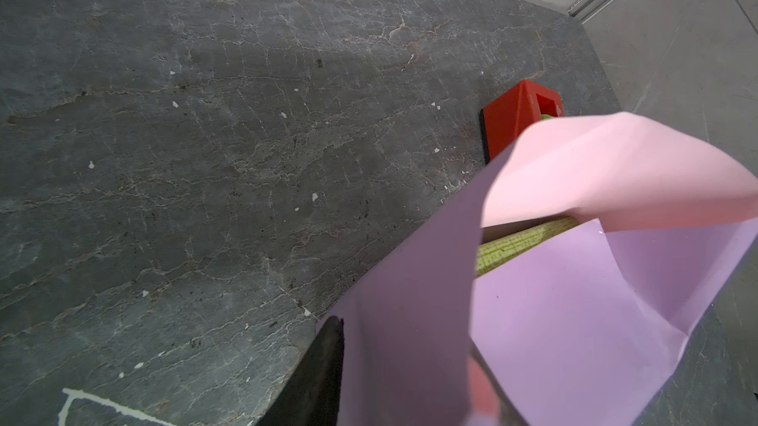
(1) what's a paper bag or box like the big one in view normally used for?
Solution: It's used for holding or carrying things.
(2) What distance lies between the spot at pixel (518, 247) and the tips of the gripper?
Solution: 65 millimetres
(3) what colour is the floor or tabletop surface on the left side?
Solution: dark grey
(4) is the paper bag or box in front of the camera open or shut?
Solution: open
